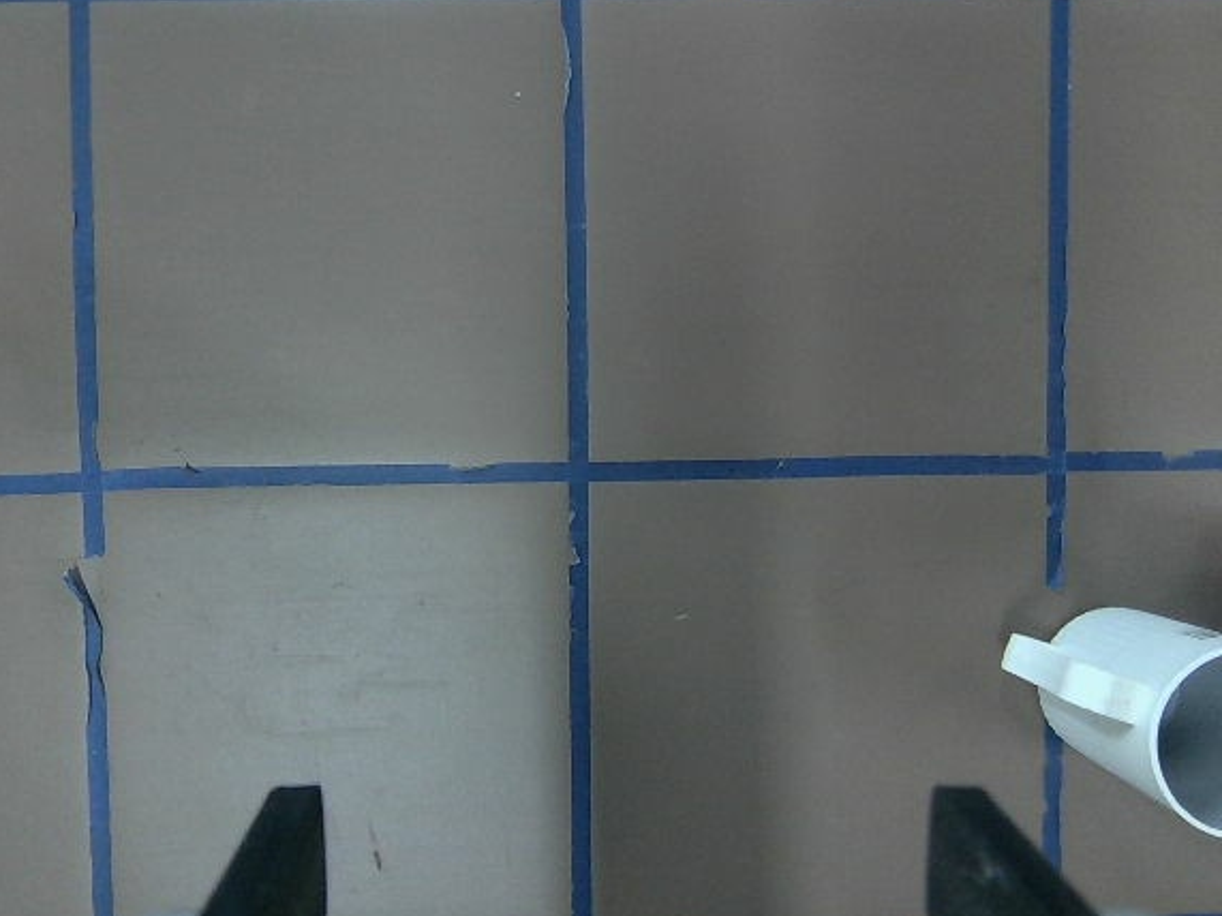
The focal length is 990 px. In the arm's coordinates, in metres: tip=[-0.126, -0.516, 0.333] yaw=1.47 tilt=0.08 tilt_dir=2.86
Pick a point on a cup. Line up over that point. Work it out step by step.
Cup: pixel (1128, 681)
Spot straight below the gripper: (559, 554)
Offset right in the image ≈ 0.236 m
Offset up in the image ≈ -0.047 m
Image right, in the arm's axes = (cos(yaw), sin(yaw)) = (cos(1.47), sin(1.47)) = (0.101, 0.995)
Image up, in the arm's axes = (-sin(yaw), cos(yaw)) = (-0.995, 0.101)
Move = offset right × image right + offset up × image up = 0.236 × (0.101, 0.995) + (-0.047) × (-0.995, 0.101) = (0.071, 0.230) m
Goal = tip + move = (-0.126, -0.516) + (0.071, 0.230) = (-0.055, -0.286) m
Distance to move = √(0.071² + 0.230²) = 0.241 m
Already lined up (within 0.02 m)? 0.241 ≥ 0.02, so no
